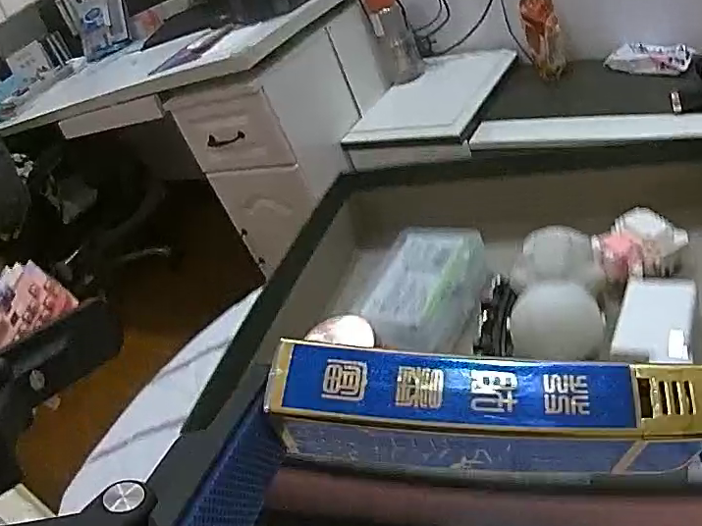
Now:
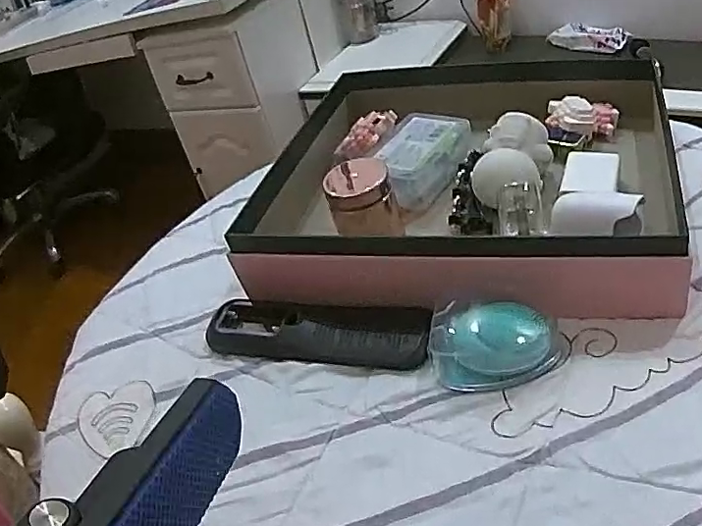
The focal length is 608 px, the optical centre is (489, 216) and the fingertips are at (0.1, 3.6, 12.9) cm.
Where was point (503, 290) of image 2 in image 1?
[528, 524]
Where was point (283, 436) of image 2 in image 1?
out of view
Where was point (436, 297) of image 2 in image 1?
out of view
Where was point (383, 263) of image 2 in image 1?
[370, 488]
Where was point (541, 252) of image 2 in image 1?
[580, 489]
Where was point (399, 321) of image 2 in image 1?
out of view
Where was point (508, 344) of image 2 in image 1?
out of view
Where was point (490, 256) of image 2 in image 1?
[510, 491]
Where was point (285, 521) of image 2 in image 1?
out of view
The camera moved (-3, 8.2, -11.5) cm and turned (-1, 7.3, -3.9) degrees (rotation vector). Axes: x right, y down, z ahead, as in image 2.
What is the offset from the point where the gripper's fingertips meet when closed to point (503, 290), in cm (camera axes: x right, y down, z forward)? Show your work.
In image 1: (528, 524)
Lens distortion: too large to triangulate
Estimated depth ~ 34.3 cm
Right of the camera = (x - centre x) * depth / focal length = (503 - 489) * 34.3 / 608 = 0.8 cm
Down from the camera = (y - centre y) * depth / focal length = (290 - 216) * 34.3 / 608 = 4.2 cm
Offset = (right, down, depth) - fingertips = (0.8, 4.2, 34.3) - (0.1, 3.6, 12.9) = (0.7, 0.6, 21.4) cm
Between the fingers? no
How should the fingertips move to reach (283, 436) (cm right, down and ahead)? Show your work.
In image 1: out of view, so can't triangulate
Estimated depth ~ 30.2 cm
Right of the camera ~ -11.2 cm
Down from the camera ~ 12.0 cm
Offset = (right, down, depth) - fingertips = (-11.2, 12.0, 30.2) - (0.1, 3.6, 12.9) = (-11.3, 8.4, 17.3) cm
Between the fingers? no
